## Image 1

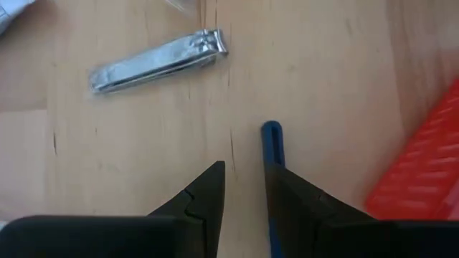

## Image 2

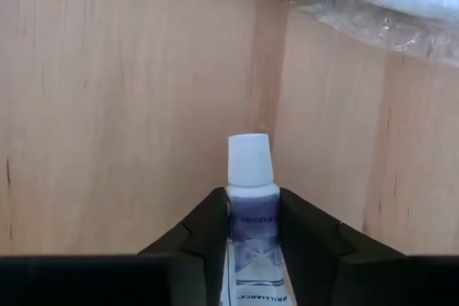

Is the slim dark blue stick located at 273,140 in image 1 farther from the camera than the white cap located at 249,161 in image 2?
Yes.
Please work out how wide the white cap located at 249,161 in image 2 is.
Approx. 1.6 cm.
